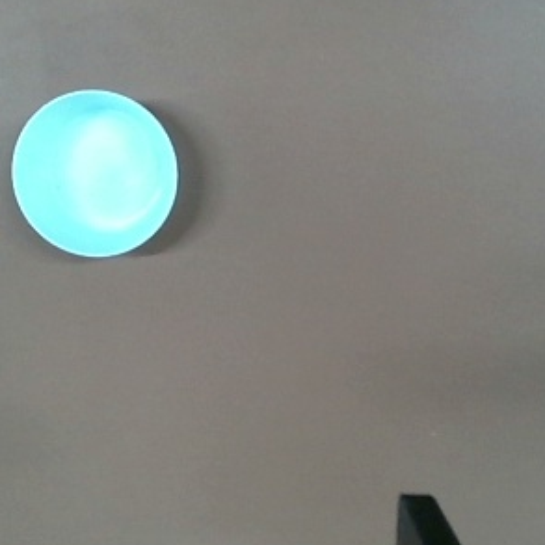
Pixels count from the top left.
| gripper opening for the blue bowl | 0.12 m |
| the blue bowl z distance from camera | 0.55 m |
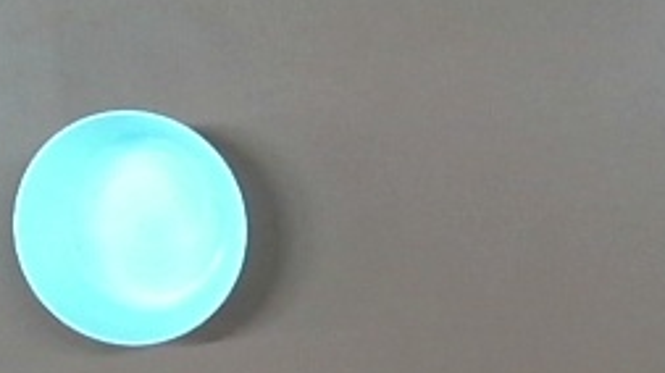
| the blue bowl z distance from camera | 0.56 m |
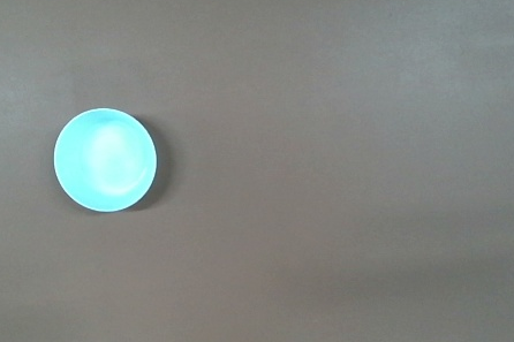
| the blue bowl z distance from camera | 0.56 m |
